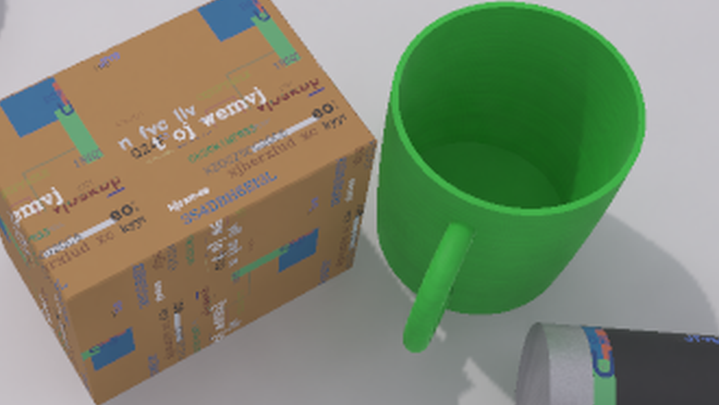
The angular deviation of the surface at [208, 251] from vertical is 0 deg.
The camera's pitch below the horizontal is 60 deg.
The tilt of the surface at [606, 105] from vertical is 1 deg.
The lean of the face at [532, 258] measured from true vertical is 2 deg.
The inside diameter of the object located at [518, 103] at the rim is 8.6 centimeters.
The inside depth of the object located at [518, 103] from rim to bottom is 8.7 centimeters.
